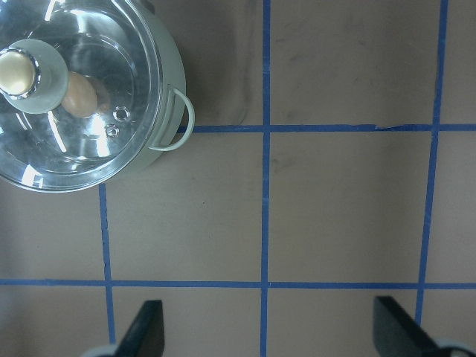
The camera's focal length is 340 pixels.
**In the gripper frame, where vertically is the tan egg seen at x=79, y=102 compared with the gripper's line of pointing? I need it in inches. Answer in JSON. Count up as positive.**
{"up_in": 4.8}

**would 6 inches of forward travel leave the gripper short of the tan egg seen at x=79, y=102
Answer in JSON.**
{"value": true}

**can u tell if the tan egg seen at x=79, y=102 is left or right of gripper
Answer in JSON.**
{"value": "left"}

